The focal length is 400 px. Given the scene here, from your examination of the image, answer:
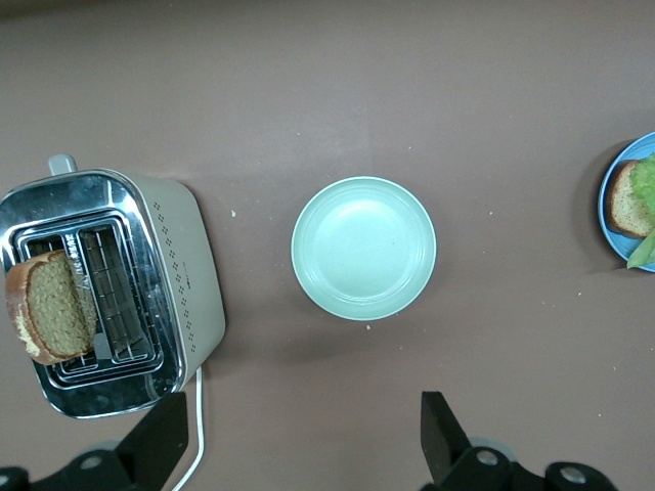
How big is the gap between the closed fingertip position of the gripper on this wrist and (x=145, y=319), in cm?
28.4

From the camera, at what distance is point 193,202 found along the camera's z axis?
0.535m

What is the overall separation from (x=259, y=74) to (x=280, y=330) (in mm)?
362

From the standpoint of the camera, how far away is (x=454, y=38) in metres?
0.535

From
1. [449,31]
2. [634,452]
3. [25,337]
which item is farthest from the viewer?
[634,452]

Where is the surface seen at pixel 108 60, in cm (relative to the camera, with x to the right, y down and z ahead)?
(-30.3, -25.9, 53.7)

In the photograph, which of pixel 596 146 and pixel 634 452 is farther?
pixel 634 452

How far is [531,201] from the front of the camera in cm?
55.9

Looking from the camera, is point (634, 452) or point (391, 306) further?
point (634, 452)

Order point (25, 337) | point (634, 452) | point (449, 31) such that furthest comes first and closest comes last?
point (634, 452) → point (449, 31) → point (25, 337)

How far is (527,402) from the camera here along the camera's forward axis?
592 millimetres

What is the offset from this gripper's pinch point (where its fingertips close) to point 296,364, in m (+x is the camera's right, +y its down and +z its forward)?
(-0.041, 0.107, 0.420)

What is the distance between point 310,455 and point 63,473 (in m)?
0.563

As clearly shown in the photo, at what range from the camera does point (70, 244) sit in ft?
1.252

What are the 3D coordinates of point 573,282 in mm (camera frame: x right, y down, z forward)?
(353, 48, 572)

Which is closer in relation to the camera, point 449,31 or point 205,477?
point 449,31

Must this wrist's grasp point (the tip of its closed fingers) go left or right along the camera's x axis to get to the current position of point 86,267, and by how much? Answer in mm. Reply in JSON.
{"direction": "left", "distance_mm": 230}

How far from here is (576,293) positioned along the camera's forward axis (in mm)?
574

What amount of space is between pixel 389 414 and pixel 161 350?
0.357 m

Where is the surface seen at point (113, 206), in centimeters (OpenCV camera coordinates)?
(-20.8, -4.2, 37.7)

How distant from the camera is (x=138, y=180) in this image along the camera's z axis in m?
0.405

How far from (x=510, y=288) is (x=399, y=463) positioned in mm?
313

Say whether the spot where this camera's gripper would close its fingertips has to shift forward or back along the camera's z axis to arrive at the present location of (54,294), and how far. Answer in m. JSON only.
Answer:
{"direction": "forward", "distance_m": 0.208}

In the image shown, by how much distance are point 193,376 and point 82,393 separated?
197 mm

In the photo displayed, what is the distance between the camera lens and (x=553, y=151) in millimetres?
552

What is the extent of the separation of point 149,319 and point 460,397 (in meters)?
0.449

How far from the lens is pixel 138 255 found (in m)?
0.383
